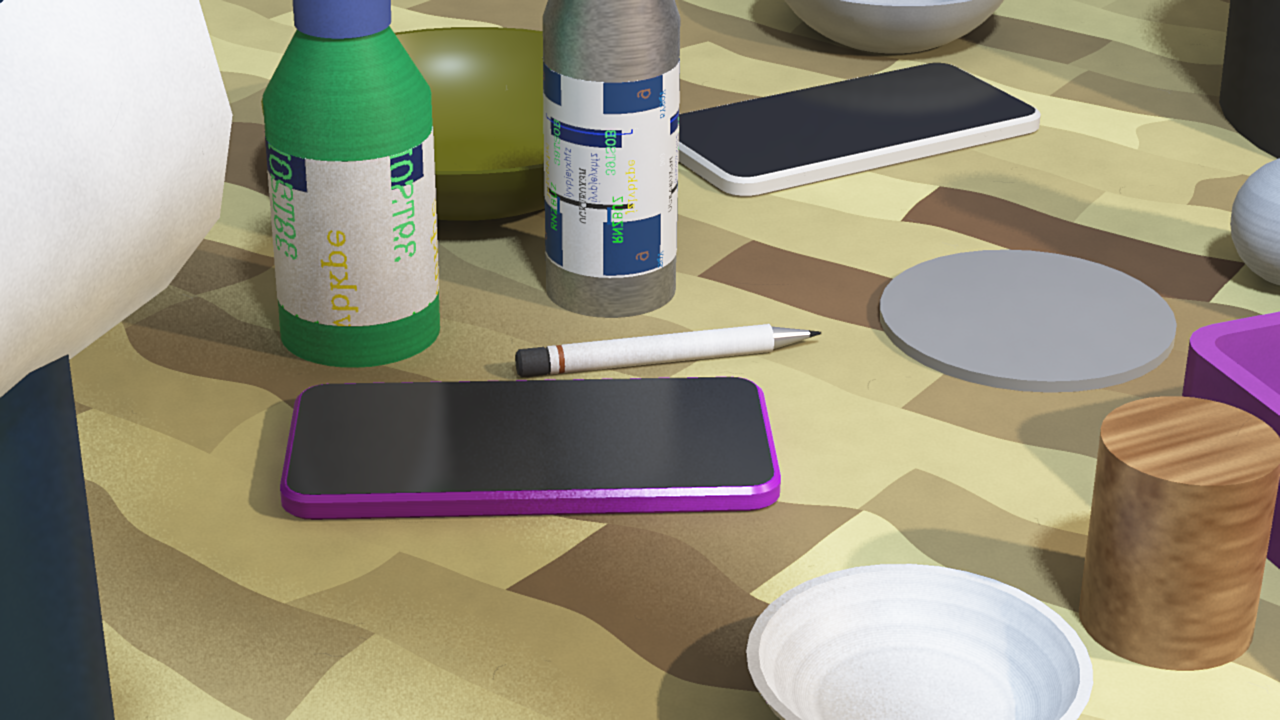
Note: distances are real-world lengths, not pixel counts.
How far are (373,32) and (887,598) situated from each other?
0.239 m

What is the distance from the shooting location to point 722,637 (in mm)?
584

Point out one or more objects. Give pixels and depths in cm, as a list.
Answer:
- coaster (1027, 320): 73.9 cm
- phone (529, 448): 65.3 cm

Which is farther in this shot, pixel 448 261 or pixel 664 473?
pixel 448 261

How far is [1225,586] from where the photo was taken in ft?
1.842

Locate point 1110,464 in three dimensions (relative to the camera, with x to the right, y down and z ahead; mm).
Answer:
(119, 26, 561)

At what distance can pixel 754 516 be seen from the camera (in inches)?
25.06

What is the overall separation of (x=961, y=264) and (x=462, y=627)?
26.8 cm

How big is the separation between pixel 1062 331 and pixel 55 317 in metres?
0.450

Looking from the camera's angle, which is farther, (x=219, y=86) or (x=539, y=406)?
(x=539, y=406)

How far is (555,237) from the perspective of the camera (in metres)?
0.744

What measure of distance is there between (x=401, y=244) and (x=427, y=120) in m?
0.040

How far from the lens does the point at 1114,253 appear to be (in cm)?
79.5

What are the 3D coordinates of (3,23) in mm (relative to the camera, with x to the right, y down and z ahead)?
(-95, -50, 333)

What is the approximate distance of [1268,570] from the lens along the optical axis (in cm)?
61.4

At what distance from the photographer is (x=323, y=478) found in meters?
0.637

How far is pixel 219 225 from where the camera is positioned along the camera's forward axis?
0.810 meters

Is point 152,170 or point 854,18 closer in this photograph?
point 152,170
